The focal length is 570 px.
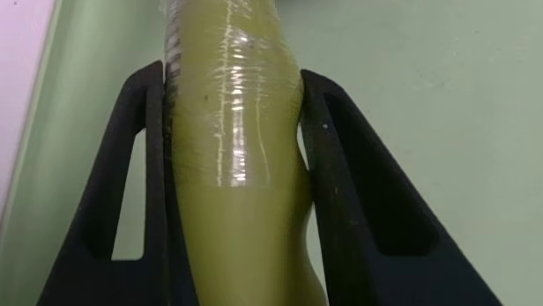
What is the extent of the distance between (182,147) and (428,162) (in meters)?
0.15

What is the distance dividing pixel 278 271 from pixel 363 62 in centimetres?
14.5

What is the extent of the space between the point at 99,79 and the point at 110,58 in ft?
0.03

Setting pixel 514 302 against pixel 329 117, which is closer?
pixel 329 117

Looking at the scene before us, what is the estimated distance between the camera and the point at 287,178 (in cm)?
10.8

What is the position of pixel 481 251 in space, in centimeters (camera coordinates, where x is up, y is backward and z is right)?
(-3.8, -23.8, 8.0)

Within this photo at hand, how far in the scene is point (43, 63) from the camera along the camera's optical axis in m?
0.22

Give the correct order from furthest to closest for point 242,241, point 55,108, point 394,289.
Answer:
1. point 55,108
2. point 242,241
3. point 394,289

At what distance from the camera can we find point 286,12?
0.23m

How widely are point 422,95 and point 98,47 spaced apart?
13.3 centimetres

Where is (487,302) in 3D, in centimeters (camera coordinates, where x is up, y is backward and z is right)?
(-1.8, -7.7, 2.6)

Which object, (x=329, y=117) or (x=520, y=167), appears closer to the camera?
(x=329, y=117)

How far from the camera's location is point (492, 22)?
233 mm

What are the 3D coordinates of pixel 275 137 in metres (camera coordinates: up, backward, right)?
(0.003, -0.109, 0.000)

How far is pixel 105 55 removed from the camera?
228 millimetres

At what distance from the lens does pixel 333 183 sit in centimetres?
9.5

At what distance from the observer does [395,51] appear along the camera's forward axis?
232 mm

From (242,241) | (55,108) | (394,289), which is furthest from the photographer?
(55,108)

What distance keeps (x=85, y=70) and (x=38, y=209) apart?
0.203 feet

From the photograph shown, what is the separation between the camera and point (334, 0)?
230mm

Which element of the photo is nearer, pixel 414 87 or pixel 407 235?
pixel 407 235

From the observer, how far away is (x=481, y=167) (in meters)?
0.24
